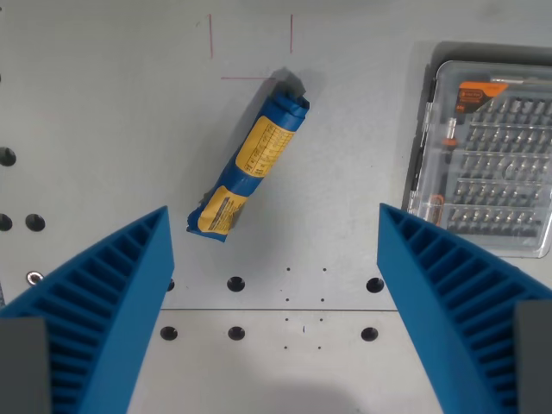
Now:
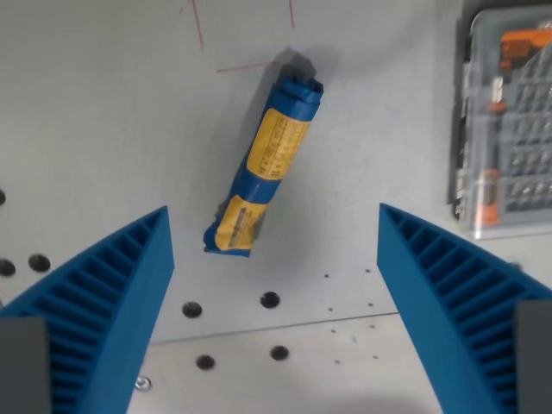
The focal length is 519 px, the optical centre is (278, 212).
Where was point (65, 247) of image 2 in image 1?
[59, 212]
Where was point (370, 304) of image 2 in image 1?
[322, 300]
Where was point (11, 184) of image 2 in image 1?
[22, 148]
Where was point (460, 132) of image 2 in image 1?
[417, 159]
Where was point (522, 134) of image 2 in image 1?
[467, 168]
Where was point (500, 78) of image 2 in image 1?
[455, 119]
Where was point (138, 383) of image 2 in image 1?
hidden
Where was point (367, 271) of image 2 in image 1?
[324, 269]
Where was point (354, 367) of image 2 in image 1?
[301, 355]
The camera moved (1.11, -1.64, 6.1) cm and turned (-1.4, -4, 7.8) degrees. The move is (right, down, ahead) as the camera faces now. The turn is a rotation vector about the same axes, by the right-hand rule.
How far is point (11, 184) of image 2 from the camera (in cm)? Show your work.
Match in image 1: (22, 148)
Lens distortion: small
Corrected for the turn = (22, 148) rotated by (1.4, 4, -7.8) degrees = (58, 169)
Disparity in x = 58 − 11 = 47 px
Pixels from centre = 58 − 278 = -220 px
Depth = (focal length × move right − pixels from centre × move ahead) / disparity = (519 × 1.11 − (-220) × 6.1) / 47 = (576.09 − (-1342)) / 47 = 1918.09 / 47 = 40.8 cm
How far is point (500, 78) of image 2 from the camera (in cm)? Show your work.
Match in image 1: (455, 119)
Lens distortion: small
Corrected for the turn = (455, 119) rotated by (1.4, 4, -7.8) degrees = (482, 77)
Disparity in x = 482 − 500 = -18 px
Pixels from centre = 482 − 278 = 204 px
Depth = (focal length × move right − pixels from centre × move ahead) / disparity = (519 × 1.11 − 204 × 6.1) / (-18) = (576.09 − 1244.4) / (-18) = -668.31 / (-18) = 37.1 cm
